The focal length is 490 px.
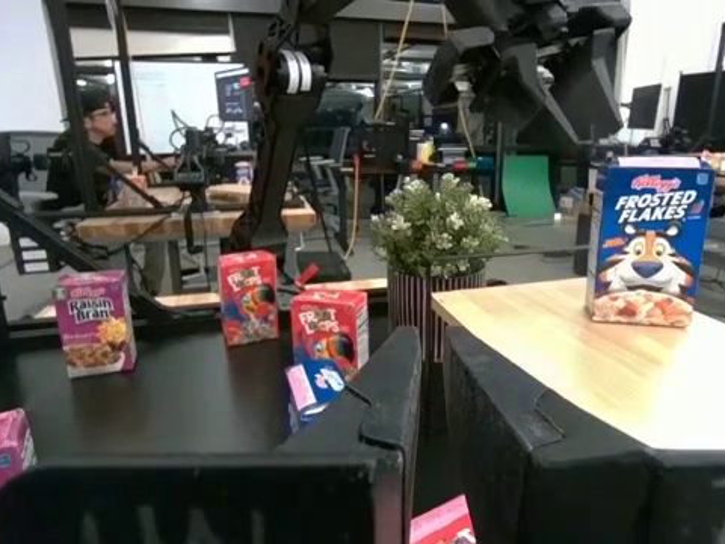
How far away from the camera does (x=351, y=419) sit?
0.07 m

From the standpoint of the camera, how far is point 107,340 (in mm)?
618

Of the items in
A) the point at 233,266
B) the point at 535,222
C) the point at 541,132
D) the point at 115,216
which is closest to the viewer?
the point at 541,132

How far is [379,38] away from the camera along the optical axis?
509.2 centimetres

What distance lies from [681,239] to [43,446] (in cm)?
59.5

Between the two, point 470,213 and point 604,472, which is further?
point 470,213

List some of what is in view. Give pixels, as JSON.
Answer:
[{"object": "person", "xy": [97, 141]}]

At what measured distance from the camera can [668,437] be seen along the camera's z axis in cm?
23.7

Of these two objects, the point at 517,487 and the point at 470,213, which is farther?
the point at 470,213

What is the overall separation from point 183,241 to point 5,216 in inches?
44.82

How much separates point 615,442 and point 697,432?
0.775 feet

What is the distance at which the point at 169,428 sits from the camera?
51.4cm

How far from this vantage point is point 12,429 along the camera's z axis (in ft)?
0.99

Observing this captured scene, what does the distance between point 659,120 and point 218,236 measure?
4202mm

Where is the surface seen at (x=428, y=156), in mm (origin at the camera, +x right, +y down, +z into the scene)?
(686, -1193, 5102)

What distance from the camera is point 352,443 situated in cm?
6.1

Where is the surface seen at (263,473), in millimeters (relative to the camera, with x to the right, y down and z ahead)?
(-7, 15, 36)

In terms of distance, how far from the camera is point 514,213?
5.89 m
